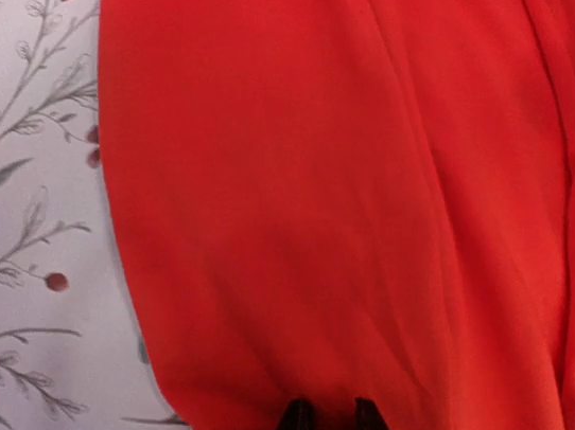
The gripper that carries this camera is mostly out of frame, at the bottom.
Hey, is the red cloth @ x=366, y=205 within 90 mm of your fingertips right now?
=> yes
